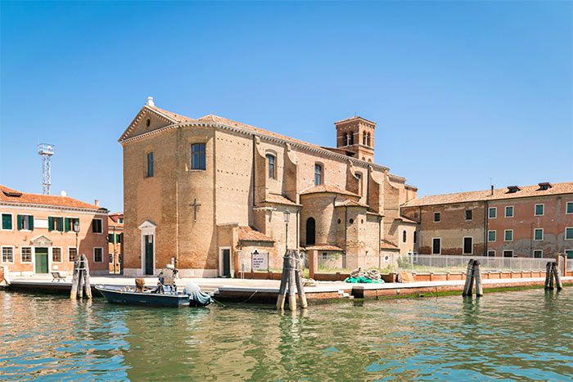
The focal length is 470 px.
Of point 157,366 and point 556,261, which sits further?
point 556,261

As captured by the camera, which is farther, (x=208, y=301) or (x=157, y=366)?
(x=208, y=301)

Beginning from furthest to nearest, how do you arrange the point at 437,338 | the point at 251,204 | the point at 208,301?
1. the point at 251,204
2. the point at 208,301
3. the point at 437,338

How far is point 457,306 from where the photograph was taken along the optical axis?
20.7 m

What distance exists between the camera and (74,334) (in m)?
13.8

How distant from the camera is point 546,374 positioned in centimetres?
973

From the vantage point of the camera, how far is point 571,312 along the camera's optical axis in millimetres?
19016

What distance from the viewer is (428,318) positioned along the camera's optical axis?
16734 millimetres

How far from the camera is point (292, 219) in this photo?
3656cm

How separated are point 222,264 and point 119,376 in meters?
22.0

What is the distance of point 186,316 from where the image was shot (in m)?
17.0

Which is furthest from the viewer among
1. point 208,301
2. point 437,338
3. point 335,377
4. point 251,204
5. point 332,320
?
point 251,204

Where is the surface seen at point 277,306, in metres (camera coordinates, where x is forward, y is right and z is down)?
(18.28, -0.37, 4.50)

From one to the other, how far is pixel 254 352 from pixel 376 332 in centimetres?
429

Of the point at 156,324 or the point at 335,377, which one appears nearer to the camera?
the point at 335,377

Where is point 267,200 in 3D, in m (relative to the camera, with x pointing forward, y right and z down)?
(34.25, -1.40, 0.72)

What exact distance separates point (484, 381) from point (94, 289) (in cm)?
2081

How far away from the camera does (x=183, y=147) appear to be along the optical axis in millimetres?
32406

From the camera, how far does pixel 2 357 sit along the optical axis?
1105 centimetres

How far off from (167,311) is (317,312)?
5887mm

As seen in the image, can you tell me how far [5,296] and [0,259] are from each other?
28.8 feet

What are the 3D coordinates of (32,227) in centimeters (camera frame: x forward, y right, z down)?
(3469, -1878, 272)

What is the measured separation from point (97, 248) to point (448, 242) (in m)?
34.8
